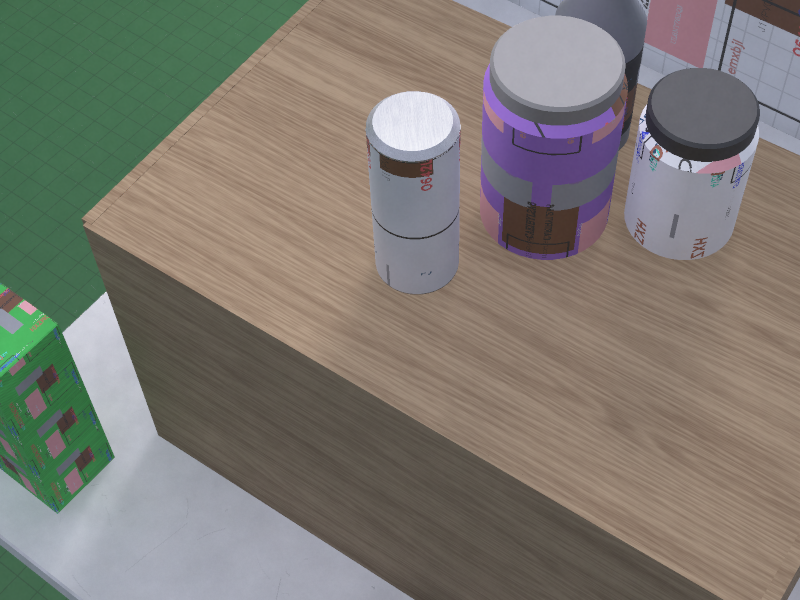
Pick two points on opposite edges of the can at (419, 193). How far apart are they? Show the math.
Physical size: about 5.2 cm
Endpoints: (370, 193), (459, 193)
Size in the image = 459 - 370 = 89 px
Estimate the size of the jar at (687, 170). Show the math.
Physical size: about 12.1 cm
Endpoints: (663, 256), (715, 70)
Size in the image = sqrt((715 - 663)^2 + (256 - 70)^2) = 193 px
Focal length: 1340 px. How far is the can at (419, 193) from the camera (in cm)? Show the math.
Distance = focal length * physical size / size in the image = 1340 * 5.2 / 89 = 78.3 cm
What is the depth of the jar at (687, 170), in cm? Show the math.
Distance = focal length * physical size / size in the image = 1340 * 12.1 / 193 = 84.0 cm
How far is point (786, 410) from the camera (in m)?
0.79
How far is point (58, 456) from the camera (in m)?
1.03
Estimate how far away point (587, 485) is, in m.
0.76
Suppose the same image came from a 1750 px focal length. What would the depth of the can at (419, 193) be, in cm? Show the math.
Distance = focal length * physical size / size in the image = 1750 * 5.2 / 89 = 102.2 cm
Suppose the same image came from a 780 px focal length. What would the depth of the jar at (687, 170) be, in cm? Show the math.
Distance = focal length * physical size / size in the image = 780 * 12.1 / 193 = 48.9 cm
